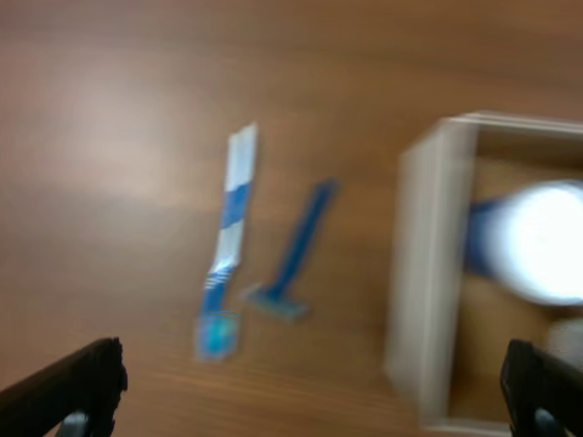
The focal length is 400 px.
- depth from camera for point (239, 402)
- About 33.0 cm from the camera.
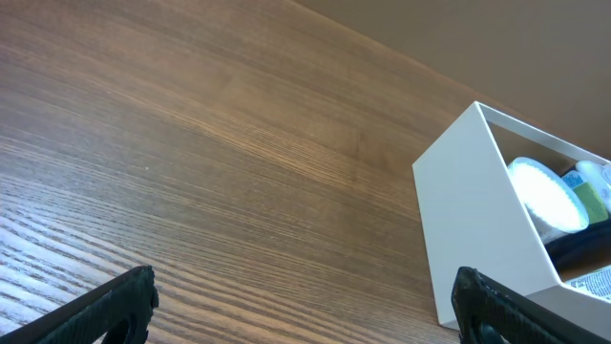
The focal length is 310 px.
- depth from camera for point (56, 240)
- About 19.0 cm from the camera.
